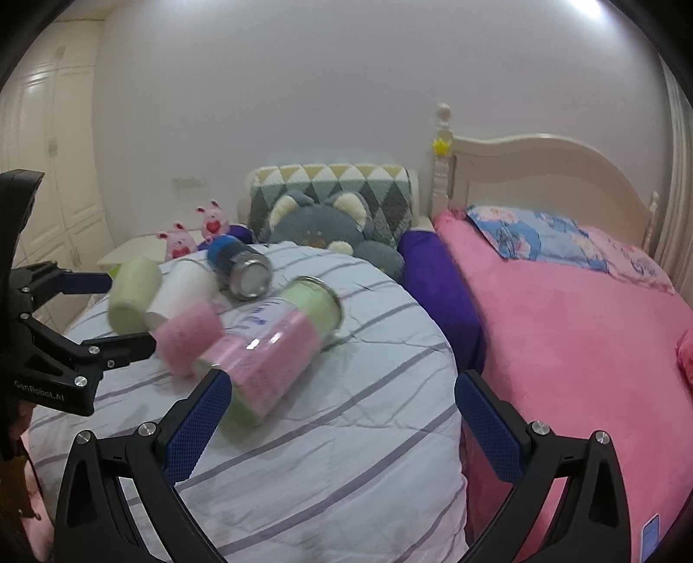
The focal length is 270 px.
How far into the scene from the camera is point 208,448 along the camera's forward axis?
0.16 meters

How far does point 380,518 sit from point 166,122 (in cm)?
171.4

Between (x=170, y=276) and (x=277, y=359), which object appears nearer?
(x=277, y=359)

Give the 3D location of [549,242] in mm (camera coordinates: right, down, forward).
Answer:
(801, -209, 786)

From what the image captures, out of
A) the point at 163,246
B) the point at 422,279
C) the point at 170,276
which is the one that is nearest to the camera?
the point at 170,276

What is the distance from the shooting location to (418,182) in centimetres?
107.3

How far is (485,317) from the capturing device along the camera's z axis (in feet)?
1.80

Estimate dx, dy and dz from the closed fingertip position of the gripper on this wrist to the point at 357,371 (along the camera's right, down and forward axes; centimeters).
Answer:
(1.3, 3.0, 10.1)

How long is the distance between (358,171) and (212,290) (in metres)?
0.89

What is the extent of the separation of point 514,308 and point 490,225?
0.46 metres

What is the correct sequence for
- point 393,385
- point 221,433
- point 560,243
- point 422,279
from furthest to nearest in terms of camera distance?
1. point 560,243
2. point 422,279
3. point 393,385
4. point 221,433

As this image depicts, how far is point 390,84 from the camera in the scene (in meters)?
0.85

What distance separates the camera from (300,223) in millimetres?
893

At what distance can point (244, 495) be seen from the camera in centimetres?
13.2

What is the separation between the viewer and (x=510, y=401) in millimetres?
383

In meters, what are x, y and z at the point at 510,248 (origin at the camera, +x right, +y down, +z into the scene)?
(0.563, -0.159, 0.757)

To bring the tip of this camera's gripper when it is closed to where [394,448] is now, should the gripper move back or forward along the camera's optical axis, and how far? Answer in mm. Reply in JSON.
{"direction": "forward", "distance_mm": 35}

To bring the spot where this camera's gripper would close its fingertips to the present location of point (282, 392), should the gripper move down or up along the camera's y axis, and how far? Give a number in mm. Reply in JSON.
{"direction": "down", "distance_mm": 33}

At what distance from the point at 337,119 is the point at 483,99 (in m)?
0.67

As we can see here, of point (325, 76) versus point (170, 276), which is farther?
point (325, 76)

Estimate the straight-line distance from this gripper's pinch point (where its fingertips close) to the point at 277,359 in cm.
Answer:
6.7

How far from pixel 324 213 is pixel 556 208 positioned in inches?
45.45

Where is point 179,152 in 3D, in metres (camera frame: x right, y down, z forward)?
(-0.882, -0.781, 1.100)

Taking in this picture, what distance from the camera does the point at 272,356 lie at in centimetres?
17.5

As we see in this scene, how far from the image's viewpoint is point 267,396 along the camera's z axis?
0.553ft

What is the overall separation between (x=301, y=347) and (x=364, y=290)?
0.16 metres

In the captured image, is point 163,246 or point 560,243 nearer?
point 560,243
